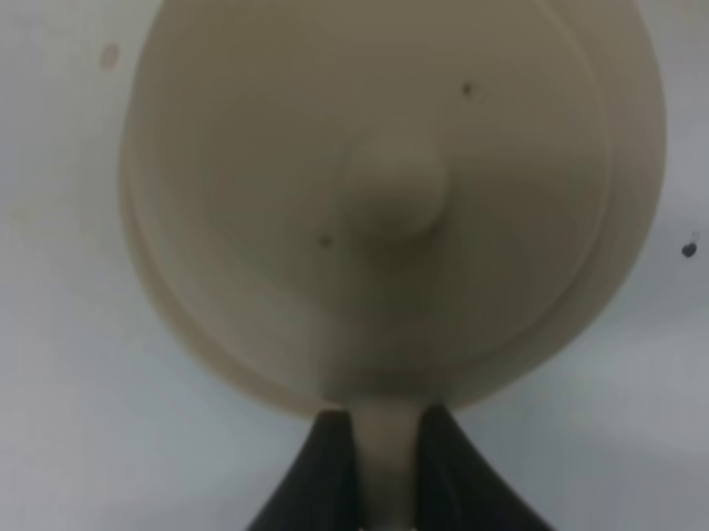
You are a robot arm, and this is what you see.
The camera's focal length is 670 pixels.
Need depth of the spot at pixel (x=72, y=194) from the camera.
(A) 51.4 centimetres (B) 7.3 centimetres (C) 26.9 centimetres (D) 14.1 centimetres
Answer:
(D)
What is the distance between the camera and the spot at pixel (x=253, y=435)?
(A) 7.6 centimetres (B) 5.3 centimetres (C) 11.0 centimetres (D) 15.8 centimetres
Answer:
(D)
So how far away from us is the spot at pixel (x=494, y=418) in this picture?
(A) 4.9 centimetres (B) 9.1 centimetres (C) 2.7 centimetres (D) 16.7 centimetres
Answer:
(D)
